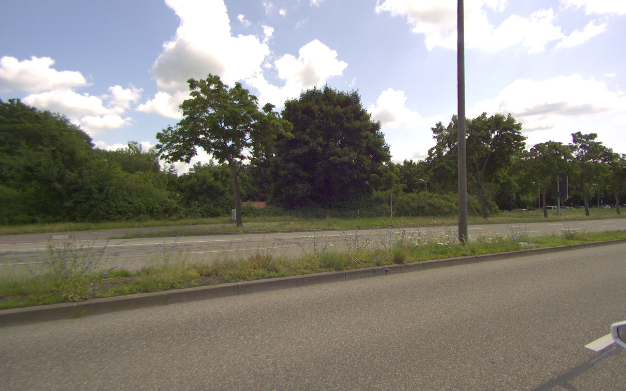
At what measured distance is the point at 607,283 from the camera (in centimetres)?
592

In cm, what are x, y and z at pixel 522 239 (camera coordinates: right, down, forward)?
(693, 136, 1077)

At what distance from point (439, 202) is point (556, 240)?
2728 cm

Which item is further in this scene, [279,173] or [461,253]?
[279,173]

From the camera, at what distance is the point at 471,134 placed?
2955 cm

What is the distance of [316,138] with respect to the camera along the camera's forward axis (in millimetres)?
27766

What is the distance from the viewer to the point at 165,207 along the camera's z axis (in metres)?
24.0

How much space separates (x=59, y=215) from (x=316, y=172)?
18614mm

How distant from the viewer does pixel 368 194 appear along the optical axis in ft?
107

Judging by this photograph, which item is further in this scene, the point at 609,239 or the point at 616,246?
the point at 609,239

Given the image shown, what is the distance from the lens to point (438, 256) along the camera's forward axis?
7408 millimetres

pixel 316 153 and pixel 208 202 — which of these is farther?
pixel 316 153

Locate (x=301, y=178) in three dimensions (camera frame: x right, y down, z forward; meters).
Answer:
(-1.24, -1.67, 28.51)

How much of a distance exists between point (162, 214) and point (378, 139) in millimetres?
19464

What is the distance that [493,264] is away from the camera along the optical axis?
739cm

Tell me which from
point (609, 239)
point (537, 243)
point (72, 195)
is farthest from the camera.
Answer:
point (72, 195)

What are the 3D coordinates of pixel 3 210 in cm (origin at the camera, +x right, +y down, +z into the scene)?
(-1947, 77, 2005)

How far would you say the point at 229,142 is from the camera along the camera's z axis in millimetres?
20100

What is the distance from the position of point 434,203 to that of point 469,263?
102 feet

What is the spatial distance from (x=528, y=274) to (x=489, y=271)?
26.6 inches

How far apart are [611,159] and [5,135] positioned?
232 ft

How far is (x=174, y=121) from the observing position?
1921cm

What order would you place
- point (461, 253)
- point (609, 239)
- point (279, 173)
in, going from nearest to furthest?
point (461, 253) → point (609, 239) → point (279, 173)
